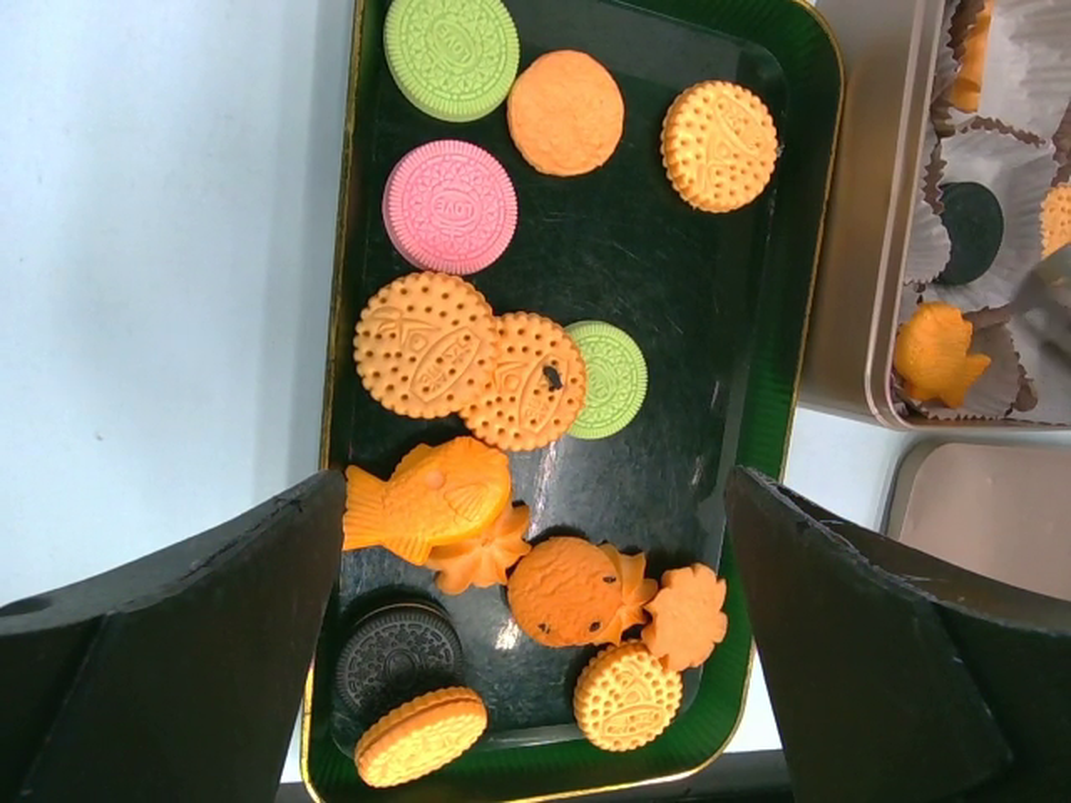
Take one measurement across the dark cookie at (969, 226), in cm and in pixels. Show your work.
True size ≈ 4.4 cm
Edge pixels: (967, 281), (972, 182)
Apparent size = √((972 - 967)² + (281 - 182)²) = 99 px
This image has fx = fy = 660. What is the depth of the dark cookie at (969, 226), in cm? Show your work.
Depth = focal length · true size / apparent size = 660 · 4.4 / 99 = 29.3 cm
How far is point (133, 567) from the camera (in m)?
0.09
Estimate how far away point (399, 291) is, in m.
0.21
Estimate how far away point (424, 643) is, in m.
0.23
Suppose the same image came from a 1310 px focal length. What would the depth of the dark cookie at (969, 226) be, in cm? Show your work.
Depth = focal length · true size / apparent size = 1310 · 4.4 / 99 = 58.2 cm
